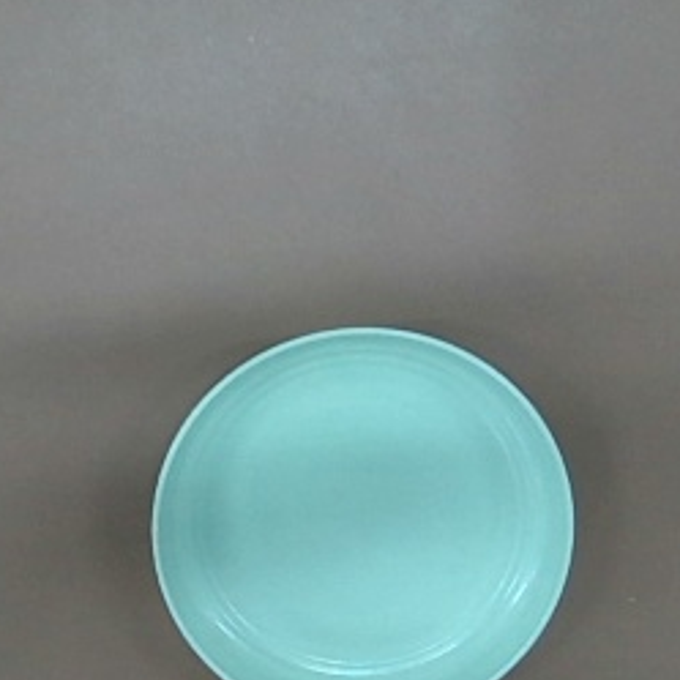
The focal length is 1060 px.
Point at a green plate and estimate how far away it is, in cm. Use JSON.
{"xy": [361, 509], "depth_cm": 51.5}
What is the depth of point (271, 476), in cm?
51.2
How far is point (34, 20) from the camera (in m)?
0.48
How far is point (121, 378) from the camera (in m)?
0.51
